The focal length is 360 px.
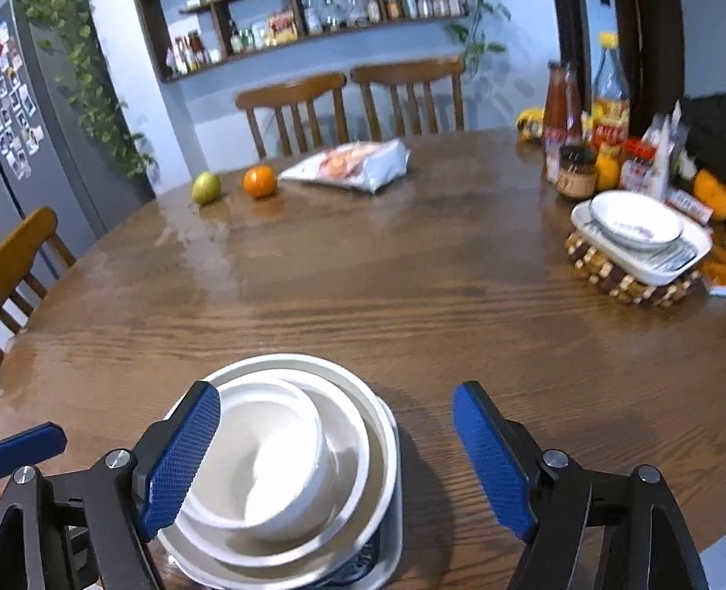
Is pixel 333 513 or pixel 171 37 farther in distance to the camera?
pixel 171 37

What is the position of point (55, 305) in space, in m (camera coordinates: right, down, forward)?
(-0.531, 0.021, 0.458)

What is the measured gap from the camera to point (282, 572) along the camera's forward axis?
0.119 m

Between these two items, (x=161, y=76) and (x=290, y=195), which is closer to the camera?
(x=290, y=195)

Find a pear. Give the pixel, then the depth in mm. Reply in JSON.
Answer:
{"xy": [206, 188], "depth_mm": 602}

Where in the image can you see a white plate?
(692, 257)

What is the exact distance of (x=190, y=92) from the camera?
1294mm

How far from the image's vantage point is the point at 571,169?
39.8cm

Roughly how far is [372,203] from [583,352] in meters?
0.351

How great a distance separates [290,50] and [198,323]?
1328 millimetres

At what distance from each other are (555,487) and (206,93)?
5.610 ft

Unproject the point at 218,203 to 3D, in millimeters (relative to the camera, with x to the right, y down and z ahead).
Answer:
(-270, -172, 624)

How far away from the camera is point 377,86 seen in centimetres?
126.3

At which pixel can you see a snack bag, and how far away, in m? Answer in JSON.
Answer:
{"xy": [353, 164], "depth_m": 0.503}

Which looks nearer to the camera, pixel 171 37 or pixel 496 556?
pixel 496 556

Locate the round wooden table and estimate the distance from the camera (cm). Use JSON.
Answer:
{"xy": [341, 287], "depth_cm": 36.7}

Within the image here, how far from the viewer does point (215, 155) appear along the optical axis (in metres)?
1.503

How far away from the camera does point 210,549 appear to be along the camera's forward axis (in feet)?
0.410

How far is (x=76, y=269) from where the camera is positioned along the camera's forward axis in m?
0.554

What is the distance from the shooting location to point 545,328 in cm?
28.0

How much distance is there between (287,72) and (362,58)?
0.317 metres
